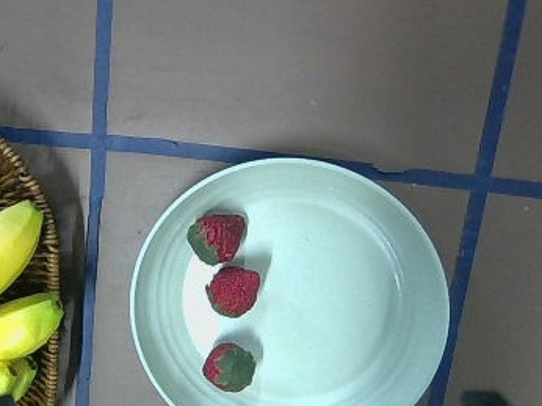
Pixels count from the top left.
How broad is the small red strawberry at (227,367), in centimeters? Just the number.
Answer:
3.2
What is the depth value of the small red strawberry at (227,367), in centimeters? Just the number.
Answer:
46.1
